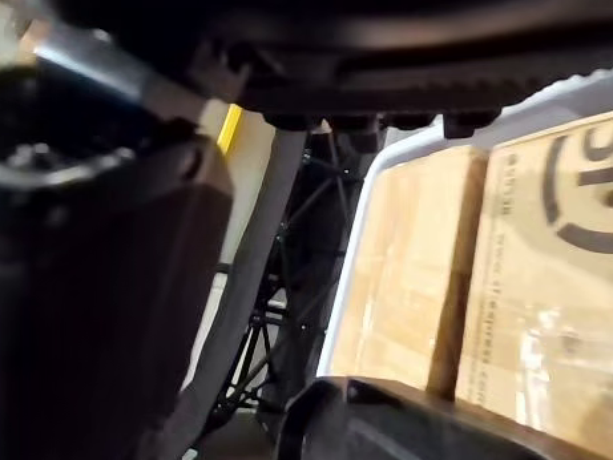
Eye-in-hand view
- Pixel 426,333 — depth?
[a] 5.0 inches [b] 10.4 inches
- [b]
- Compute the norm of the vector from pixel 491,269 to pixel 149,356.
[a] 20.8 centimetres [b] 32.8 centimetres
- [a]
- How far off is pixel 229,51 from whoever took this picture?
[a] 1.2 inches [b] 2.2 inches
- [b]
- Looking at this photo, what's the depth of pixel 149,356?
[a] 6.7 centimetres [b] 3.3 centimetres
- [a]
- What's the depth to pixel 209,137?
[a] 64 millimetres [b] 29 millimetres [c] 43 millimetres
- [a]
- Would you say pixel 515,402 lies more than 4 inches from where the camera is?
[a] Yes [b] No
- [a]
